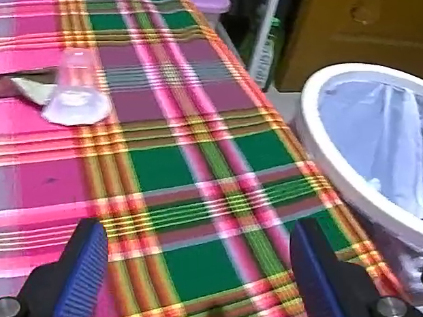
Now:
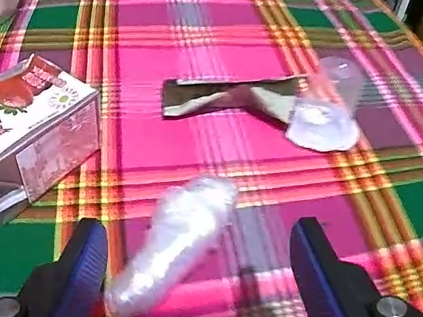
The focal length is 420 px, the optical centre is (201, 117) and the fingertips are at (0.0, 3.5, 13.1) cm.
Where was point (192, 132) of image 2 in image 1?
out of view
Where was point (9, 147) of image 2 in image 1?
out of view
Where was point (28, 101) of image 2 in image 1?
out of view
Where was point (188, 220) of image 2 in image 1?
out of view
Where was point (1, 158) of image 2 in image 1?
out of view
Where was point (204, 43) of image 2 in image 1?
[3, 50]
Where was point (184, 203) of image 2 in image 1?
out of view
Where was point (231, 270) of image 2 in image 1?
out of view
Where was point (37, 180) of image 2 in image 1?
out of view
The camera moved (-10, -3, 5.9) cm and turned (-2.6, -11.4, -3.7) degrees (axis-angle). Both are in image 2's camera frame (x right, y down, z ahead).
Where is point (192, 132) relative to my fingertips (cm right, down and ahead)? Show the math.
Same point in image 1: out of view, so can't triangulate
Depth by eye: about 22.7 cm
Right of the camera = (x - centre x) * depth / focal length = (192 - 201) * 22.7 / 420 = -0.5 cm
Down from the camera = (y - centre y) * depth / focal length = (132 - 117) * 22.7 / 420 = 0.8 cm
From the fingertips = (right, down, depth) - fingertips = (-0.5, 0.8, 22.7) - (0.0, 3.5, 13.1) = (-0.5, -2.7, 9.6) cm
Would the fingertips close on that exact spot? no
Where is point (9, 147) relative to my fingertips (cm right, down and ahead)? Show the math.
Same point in image 1: out of view, so can't triangulate
Depth by eye: about 15.7 cm
Right of the camera: about -7.8 cm
Down from the camera: about 1.2 cm
From the fingertips = (right, down, depth) - fingertips = (-7.8, 1.2, 15.7) - (0.0, 3.5, 13.1) = (-7.8, -2.3, 2.6) cm
Would the fingertips close on that exact spot? no
